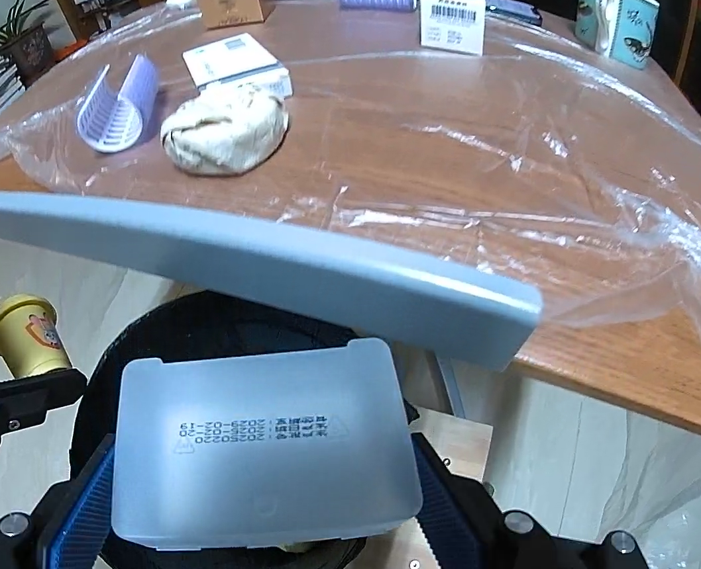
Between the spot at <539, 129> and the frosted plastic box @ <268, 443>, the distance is 208 millimetres.
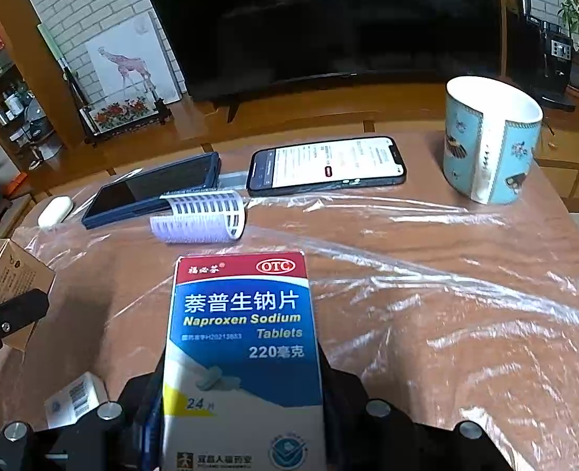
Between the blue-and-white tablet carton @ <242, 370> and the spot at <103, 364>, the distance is 180 millimetres.
